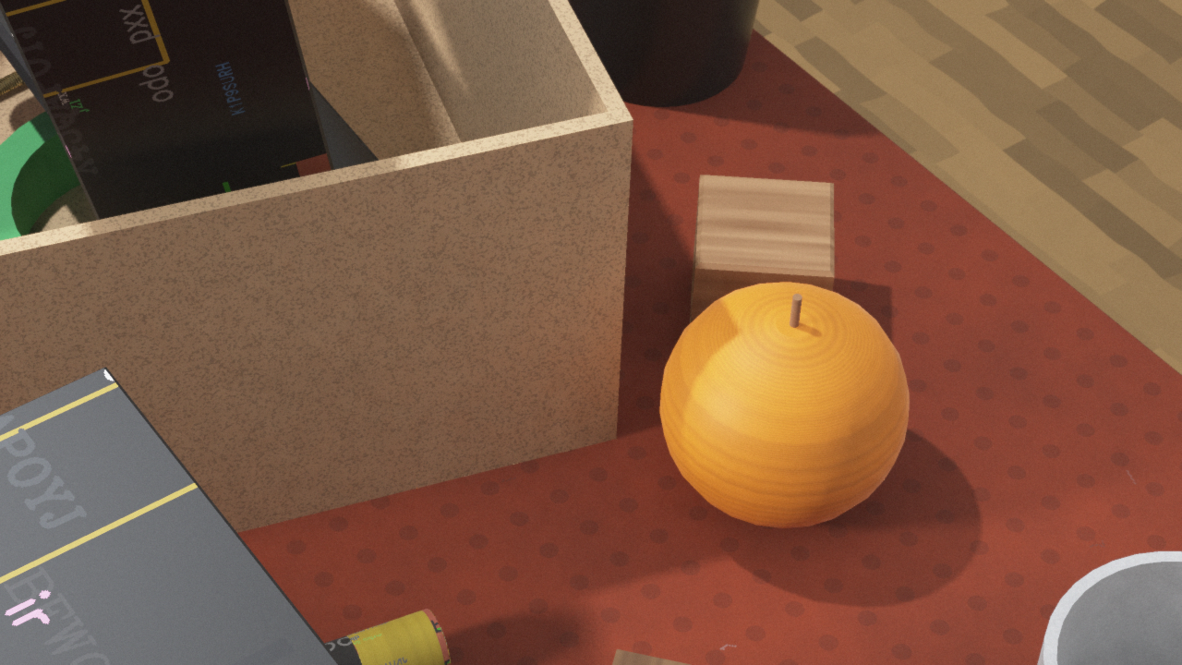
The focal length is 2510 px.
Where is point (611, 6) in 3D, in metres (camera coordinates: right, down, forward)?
(0.007, -0.102, 0.785)

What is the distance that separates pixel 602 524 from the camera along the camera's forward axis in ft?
2.270

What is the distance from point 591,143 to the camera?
62.9 centimetres

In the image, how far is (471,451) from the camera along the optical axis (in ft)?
2.283

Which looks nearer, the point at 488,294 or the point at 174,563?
the point at 174,563

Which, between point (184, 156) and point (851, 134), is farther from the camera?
point (851, 134)

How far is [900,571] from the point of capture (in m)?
0.683

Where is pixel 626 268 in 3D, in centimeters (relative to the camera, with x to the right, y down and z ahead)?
(1.1, -1.9, 76.2)

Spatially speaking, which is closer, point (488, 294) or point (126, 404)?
point (126, 404)

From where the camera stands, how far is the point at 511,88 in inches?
28.29

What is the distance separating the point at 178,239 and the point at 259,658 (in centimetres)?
18.1

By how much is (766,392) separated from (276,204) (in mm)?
137

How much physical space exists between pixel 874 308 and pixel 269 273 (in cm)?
21.1

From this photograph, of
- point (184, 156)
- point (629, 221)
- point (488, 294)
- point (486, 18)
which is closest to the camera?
point (184, 156)

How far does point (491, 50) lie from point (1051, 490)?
8.04 inches

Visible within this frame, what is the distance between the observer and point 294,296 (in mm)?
630

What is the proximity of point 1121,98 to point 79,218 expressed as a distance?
139.4cm

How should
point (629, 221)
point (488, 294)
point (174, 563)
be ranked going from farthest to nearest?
point (629, 221)
point (488, 294)
point (174, 563)

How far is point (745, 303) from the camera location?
669 mm

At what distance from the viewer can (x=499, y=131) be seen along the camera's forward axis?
744 mm

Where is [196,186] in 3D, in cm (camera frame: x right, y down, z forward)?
(-9.7, -3.6, 61.6)

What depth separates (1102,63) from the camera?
205.3cm

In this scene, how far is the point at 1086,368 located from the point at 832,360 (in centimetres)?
11.8
